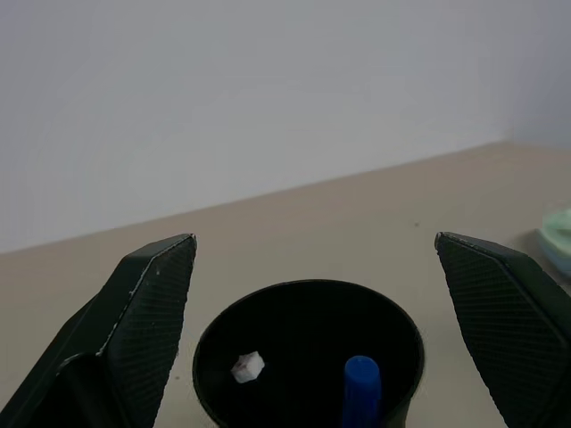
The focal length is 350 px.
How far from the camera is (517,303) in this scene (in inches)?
2.66

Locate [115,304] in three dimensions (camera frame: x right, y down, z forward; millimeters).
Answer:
(-30, 16, 63)

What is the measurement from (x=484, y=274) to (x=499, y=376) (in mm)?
22

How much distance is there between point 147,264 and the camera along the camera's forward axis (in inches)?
2.85

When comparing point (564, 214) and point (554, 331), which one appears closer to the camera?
point (554, 331)

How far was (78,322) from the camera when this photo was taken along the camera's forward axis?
0.061m

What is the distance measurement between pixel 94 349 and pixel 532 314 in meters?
0.076

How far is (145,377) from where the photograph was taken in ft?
0.223

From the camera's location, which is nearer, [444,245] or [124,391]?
[124,391]

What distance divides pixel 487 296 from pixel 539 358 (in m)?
0.017

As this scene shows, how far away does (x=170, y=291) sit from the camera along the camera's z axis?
82mm

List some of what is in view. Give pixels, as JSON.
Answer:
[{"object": "blue cap", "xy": [360, 386]}]

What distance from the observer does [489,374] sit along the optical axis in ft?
0.254

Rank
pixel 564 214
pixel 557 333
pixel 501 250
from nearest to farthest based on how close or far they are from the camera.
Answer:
pixel 557 333 < pixel 501 250 < pixel 564 214

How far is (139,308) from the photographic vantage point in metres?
0.066

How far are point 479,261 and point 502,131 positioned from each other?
96.2 cm

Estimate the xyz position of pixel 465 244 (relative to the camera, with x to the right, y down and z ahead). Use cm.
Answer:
(4.6, 0.8, 8.8)

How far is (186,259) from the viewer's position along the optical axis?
3.80 inches
